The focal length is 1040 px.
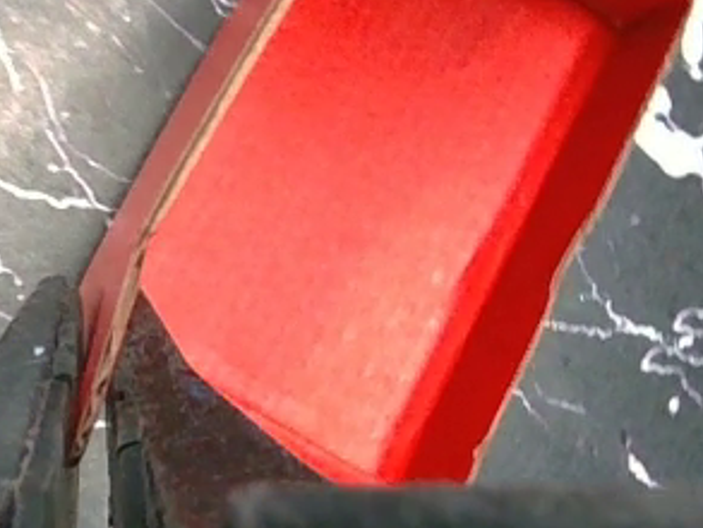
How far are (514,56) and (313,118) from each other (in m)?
0.050

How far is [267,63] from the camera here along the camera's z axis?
0.732 ft

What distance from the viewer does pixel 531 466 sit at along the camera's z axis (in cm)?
25.5

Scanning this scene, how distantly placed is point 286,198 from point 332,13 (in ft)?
0.137

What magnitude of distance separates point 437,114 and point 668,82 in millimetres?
72

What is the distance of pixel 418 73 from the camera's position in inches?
9.29

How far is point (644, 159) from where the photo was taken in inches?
10.76

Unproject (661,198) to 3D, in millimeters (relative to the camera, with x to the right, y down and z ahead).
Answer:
(73, -17, 274)

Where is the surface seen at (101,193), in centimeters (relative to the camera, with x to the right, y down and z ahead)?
(-5.3, -1.5, 21.9)

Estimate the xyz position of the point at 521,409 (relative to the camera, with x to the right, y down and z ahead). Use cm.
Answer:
(3.7, 3.3, 25.5)

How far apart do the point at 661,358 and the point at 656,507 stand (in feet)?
0.794

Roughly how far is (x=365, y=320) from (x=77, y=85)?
0.080m

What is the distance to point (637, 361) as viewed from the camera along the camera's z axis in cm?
26.8

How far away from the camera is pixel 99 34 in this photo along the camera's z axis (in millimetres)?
220

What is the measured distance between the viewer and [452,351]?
0.237 meters

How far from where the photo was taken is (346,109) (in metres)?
0.230

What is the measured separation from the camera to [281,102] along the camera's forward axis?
224 millimetres
